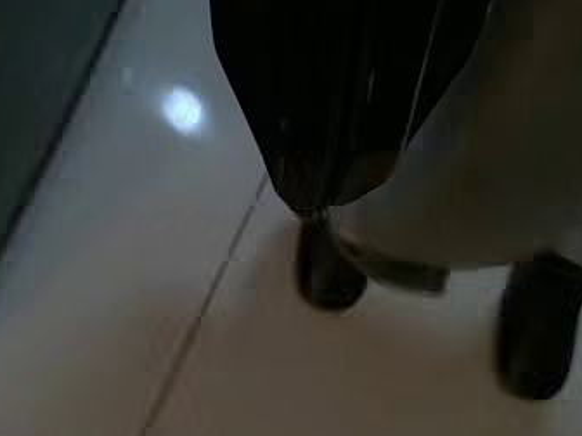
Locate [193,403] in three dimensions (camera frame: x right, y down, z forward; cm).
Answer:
(-8.3, 15.8, 58.1)

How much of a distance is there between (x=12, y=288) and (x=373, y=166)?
0.56m

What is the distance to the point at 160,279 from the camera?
0.60 meters

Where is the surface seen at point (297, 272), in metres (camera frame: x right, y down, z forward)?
(0.005, 0.048, 0.603)

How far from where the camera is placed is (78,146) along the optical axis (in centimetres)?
60.5

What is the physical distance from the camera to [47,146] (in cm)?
59.4

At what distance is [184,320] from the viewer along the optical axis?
1.967 feet

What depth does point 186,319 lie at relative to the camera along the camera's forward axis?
60.0cm

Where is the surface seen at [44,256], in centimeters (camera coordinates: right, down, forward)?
(-21.2, 3.4, 59.1)

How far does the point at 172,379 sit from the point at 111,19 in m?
0.31

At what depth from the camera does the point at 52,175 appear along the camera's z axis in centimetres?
59.9

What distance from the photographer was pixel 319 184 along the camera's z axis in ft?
0.30

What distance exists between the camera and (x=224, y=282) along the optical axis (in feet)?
1.98

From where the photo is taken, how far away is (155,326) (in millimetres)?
597
